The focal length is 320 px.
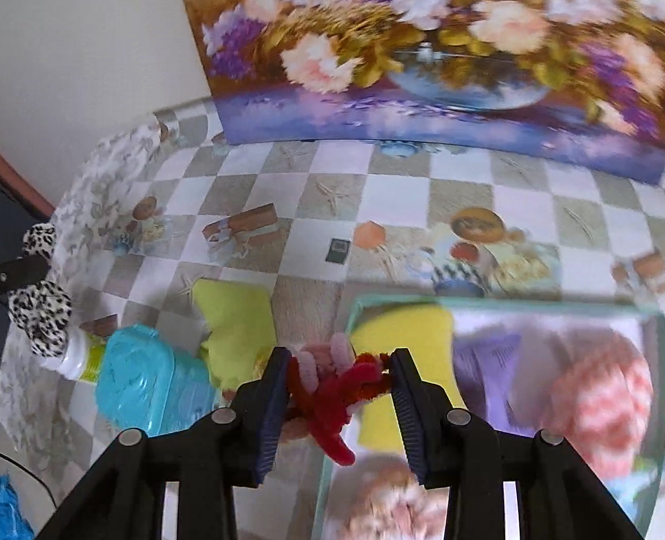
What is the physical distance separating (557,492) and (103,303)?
18.62 inches

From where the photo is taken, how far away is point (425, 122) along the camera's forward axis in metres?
0.31

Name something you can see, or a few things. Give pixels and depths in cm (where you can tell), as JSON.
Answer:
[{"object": "glass box", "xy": [498, 309]}, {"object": "yellow sponge", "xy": [402, 329], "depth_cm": 21.2}, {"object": "checkered tablecloth", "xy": [311, 197], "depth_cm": 33.4}]

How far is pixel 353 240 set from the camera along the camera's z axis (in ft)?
0.98

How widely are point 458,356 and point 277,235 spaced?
20.9 centimetres

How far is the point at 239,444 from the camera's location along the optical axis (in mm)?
71

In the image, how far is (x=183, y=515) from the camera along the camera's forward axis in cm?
4.4

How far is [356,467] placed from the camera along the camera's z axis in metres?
0.21

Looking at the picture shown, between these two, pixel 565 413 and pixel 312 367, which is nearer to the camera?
pixel 312 367

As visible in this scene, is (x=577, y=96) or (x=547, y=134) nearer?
(x=577, y=96)

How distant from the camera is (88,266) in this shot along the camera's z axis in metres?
0.39

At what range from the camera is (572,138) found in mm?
254

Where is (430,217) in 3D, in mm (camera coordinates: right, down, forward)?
(93, -50, 291)

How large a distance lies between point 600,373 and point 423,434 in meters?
0.16

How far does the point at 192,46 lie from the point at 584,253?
580 mm

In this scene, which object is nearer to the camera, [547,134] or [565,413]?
[565,413]

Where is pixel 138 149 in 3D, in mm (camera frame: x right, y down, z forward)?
(-367, -228, 492)

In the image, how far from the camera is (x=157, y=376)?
194mm
